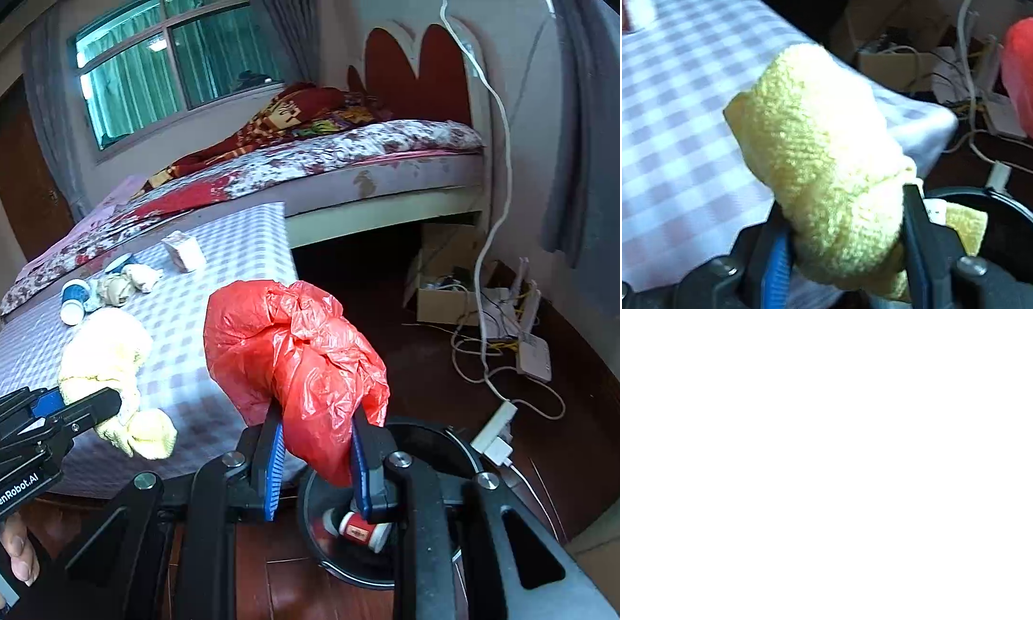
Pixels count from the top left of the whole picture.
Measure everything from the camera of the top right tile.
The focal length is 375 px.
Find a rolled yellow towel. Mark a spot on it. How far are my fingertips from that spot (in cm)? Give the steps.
Where the fingertips would meet: at (846, 198), depth: about 13.1 cm
Rolled yellow towel: at (822, 156), depth: about 10.2 cm
Forward = object depth - fingertip depth = 10.2 - 13.1 = -2.9 cm
Right of the fingertips: about -0.7 cm
Down from the fingertips: about -2.0 cm
Total distance = sqrt(forward^2 + right^2 + down^2) = sqrt((-2.9)^2 + (-0.7)^2 + (-2.0)^2) = 3.6 cm
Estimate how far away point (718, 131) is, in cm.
23.6
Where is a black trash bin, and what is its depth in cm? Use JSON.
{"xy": [1030, 235], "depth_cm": 41.6}
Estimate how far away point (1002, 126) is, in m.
0.839
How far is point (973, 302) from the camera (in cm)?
6.7
